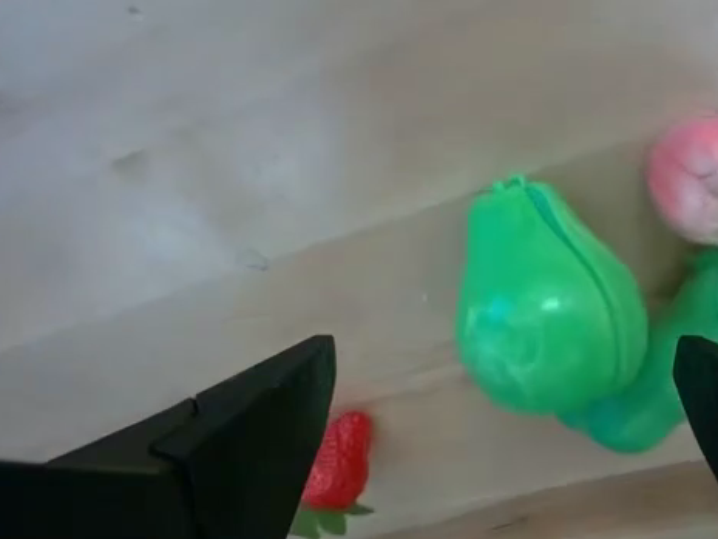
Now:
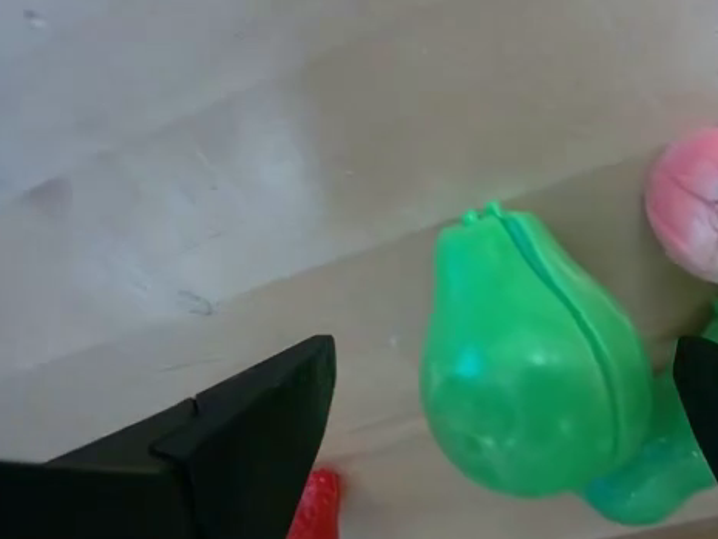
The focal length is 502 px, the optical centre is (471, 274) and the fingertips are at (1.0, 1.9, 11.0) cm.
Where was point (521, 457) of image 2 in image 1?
[541, 379]
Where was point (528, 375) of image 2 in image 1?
[548, 318]
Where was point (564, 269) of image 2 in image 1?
[579, 232]
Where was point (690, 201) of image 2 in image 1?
[682, 175]
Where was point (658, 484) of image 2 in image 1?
[649, 416]
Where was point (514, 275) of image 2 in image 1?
[537, 236]
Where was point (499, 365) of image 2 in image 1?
[524, 308]
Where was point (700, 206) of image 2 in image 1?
[690, 179]
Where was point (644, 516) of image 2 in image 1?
[634, 445]
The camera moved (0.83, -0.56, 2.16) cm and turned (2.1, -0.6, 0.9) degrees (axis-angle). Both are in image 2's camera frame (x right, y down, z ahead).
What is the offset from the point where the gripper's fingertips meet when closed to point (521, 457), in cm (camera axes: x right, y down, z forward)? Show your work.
In image 1: (541, 379)
Lens distortion: small
With the camera's turn undone = (541, 379) rotated by (-2.1, 0.6, -0.9) degrees = (549, 397)
Shift in y = 397 - 457 = -60 px
Pixels from centre = 397 - 274 = 123 px
Depth = (focal length * move down - pixels from centre * move ahead) / shift = (502 * (-0.56) - 123 * 2.16) / (-60) = (-281.12 - 265.68) / (-60) = -546.8 / (-60) = 9.1 cm
Right of the camera = (x - centre x) * depth / focal length = (521 - 471) * 9.1 / 502 = 0.9 cm
Down from the camera = (y - centre y) * depth / focal length = (457 - 274) * 9.1 / 502 = 3.3 cm
From the fingertips = (right, down, depth) - fingertips = (0.9, 3.3, 9.1) - (1.0, 1.9, 11.0) = (-0.1, 1.4, -1.9) cm
If I closed now, would that point be between the fingertips? yes
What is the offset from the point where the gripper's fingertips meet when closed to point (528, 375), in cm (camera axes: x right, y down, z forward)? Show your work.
In image 1: (548, 318)
Lens distortion: small
With the camera's turn undone = (548, 318) rotated by (-2.1, 0.6, -0.9) degrees = (555, 335)
Shift in y = 335 - 375 = -40 px
Pixels from centre = 335 - 274 = 61 px
Depth = (focal length * move down - pixels from centre * move ahead) / shift = (502 * (-0.56) - 61 * 2.16) / (-40) = (-281.12 - 131.76) / (-40) = -412.88 / (-40) = 10.3 cm
Right of the camera = (x - centre x) * depth / focal length = (528 - 471) * 10.3 / 502 = 1.2 cm
Down from the camera = (y - centre y) * depth / focal length = (375 - 274) * 10.3 / 502 = 2.1 cm
From the fingertips = (right, down, depth) - fingertips = (1.2, 2.1, 10.3) - (1.0, 1.9, 11.0) = (0.2, 0.2, -0.7) cm
If I closed now, would that point be between the fingertips? yes
